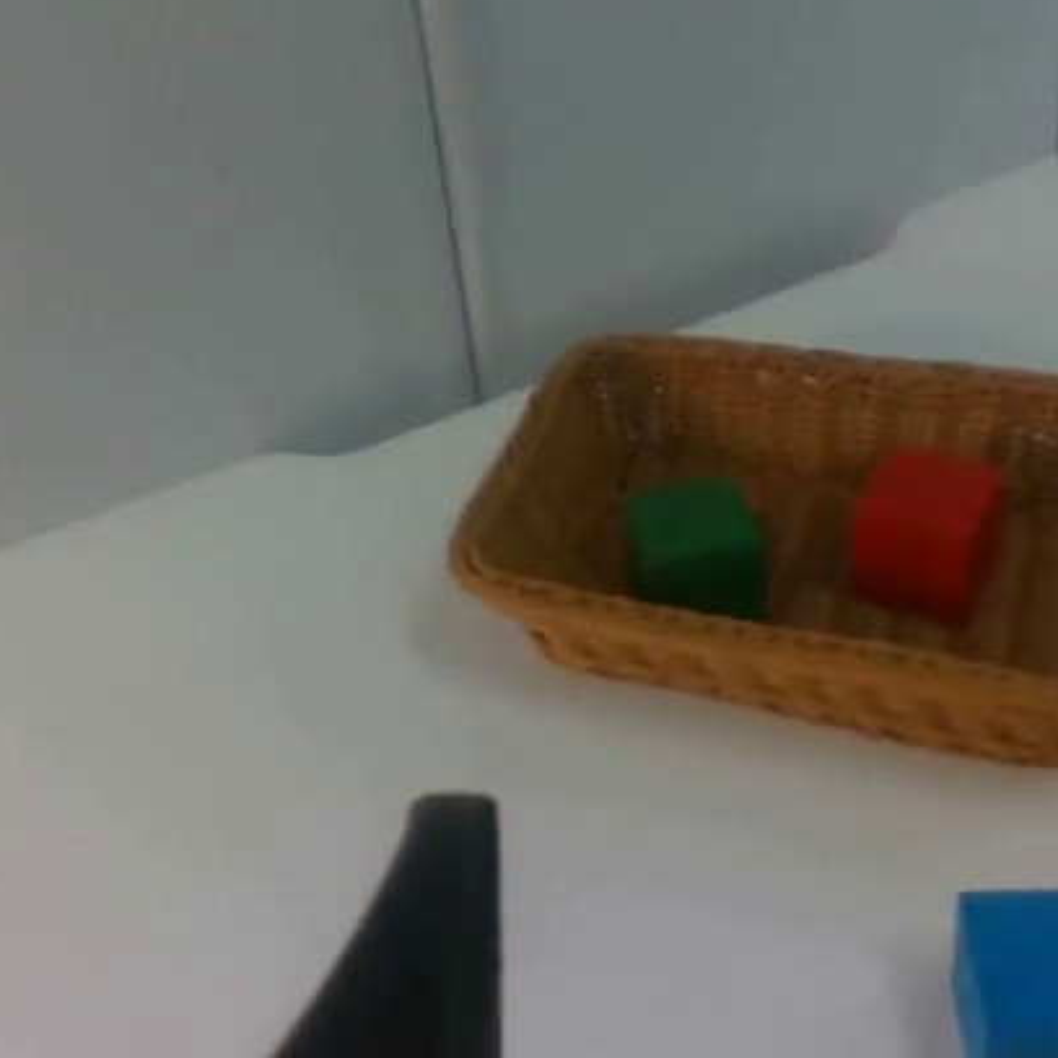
<question>Give me the width of the red cube @ <927, 519>, please.
a. 10.6 cm
b. 3.8 cm
c. 6.4 cm</question>
<answer>c</answer>
<question>Is the red cube @ <927, 519> nearer to the camera than the blue cube @ <1048, 986>, or the other way round?
a. the red cube
b. the blue cube</question>
<answer>b</answer>
<question>Estimate depth: the green cube @ <696, 532>.
a. 147.2 cm
b. 98.5 cm
c. 65.9 cm
d. 220.0 cm</question>
<answer>c</answer>
